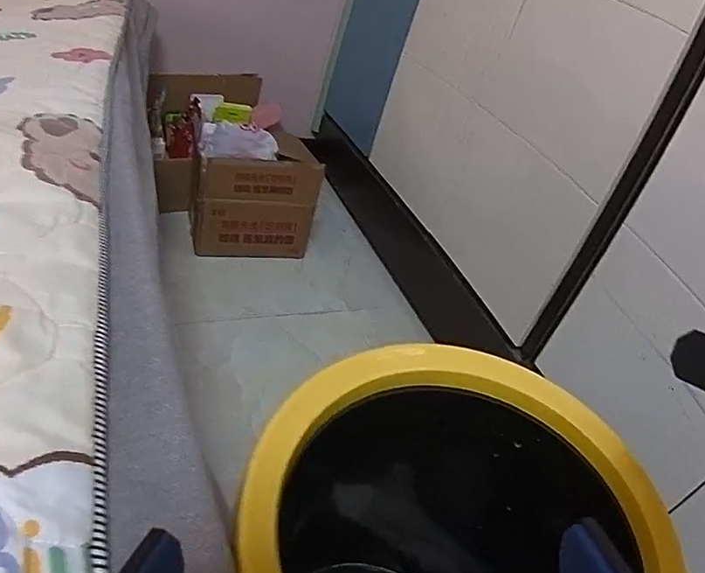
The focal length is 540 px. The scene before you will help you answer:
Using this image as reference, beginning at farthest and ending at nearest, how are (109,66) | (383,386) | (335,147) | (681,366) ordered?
(335,147) → (109,66) → (383,386) → (681,366)

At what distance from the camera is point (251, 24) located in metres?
1.478

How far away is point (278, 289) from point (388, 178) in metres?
0.414

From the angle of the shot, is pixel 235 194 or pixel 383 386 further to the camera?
pixel 235 194

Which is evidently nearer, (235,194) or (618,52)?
(618,52)

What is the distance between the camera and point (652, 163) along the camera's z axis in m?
0.694

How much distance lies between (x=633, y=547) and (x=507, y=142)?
0.824m

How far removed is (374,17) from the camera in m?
1.397

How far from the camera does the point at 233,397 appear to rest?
96.5 centimetres

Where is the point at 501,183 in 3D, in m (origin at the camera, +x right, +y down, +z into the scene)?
(0.282, -0.205, 0.994)

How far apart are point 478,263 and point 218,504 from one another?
91.1 cm

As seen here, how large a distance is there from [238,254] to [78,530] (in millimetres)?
1152

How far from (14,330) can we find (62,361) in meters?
0.035

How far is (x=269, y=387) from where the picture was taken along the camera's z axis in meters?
1.010

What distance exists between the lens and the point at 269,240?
4.291 ft

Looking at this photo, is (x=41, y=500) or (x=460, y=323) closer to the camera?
(x=41, y=500)

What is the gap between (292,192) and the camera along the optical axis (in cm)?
124.4

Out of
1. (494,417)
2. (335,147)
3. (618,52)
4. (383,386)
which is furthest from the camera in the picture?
(335,147)

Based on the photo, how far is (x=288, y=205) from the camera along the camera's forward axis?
1265 mm

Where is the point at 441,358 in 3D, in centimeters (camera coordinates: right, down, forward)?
(5.9, 4.7, 35.0)

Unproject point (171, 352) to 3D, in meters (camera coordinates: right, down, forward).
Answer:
(-0.104, 0.035, 0.294)

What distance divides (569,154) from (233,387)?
2.406 feet

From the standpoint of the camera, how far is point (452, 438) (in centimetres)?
37.5
